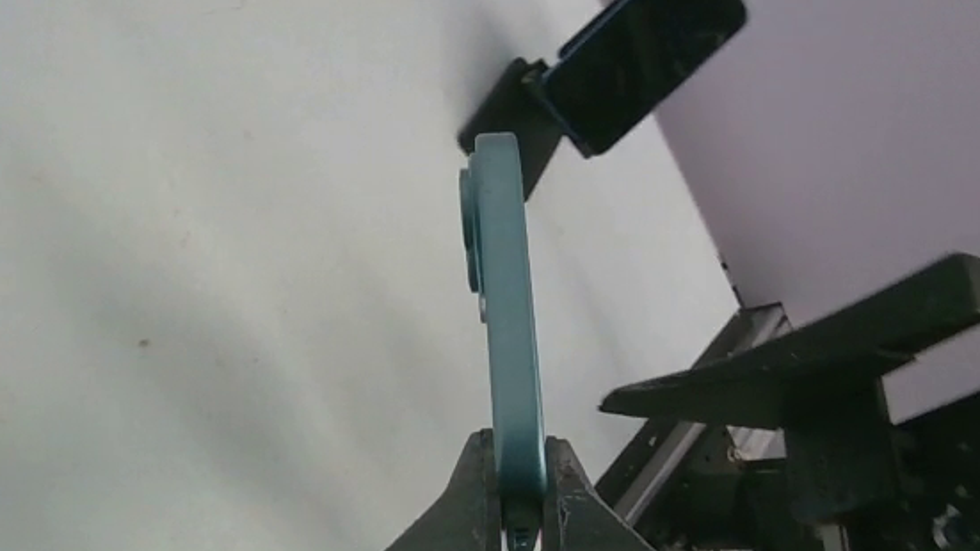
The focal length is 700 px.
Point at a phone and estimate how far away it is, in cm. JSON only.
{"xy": [648, 41], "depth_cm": 47.0}
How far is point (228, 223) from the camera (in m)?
0.371
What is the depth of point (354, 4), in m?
0.456
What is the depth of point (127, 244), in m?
0.334
